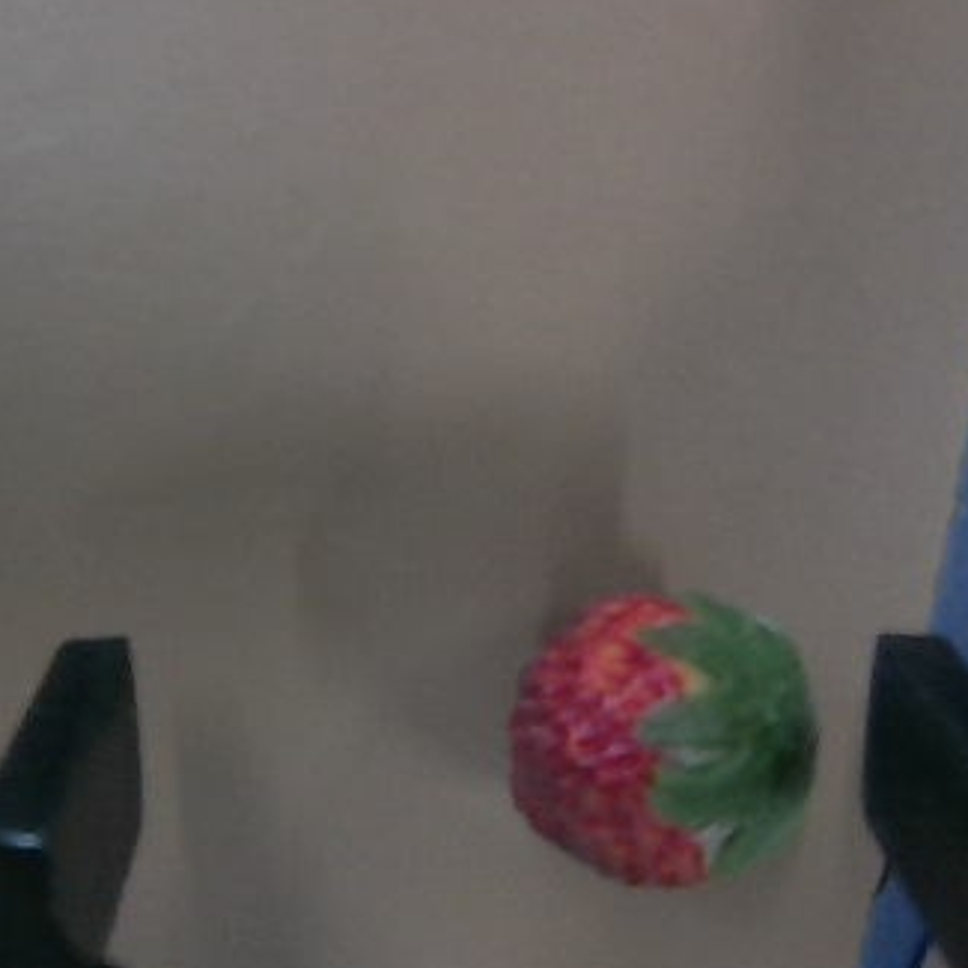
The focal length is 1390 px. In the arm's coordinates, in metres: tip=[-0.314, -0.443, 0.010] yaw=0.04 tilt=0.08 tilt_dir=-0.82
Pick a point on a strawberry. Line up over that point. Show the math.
Strawberry: pixel (662, 734)
Going straight down, the gripper lands at: (499, 701)
Error right in the picture ≈ 0.015 m
Error up in the picture ≈ 0.005 m (measured parallel to the ground, though from here the point appears below the landing spot)
Picture right, in the arm's axes = (cos(yaw), sin(yaw)) = (cos(0.04), sin(0.04)) = (0.999, 0.040)
Picture up, in the arm's axes = (-sin(yaw), cos(yaw)) = (-0.040, 0.999)
Move = error right × picture right + error up × picture up = 0.015 × (0.999, 0.040) + 0.005 × (-0.040, 0.999) = (0.015, 0.006) m
New position = tip + move = (-0.314, -0.443) + (0.015, 0.006) = (-0.299, -0.437) m
Length of the move = √(0.015² + 0.006²) = 0.016 m
Lined up before the move (within 0.02 m)? 0.016 < 0.02, so yes
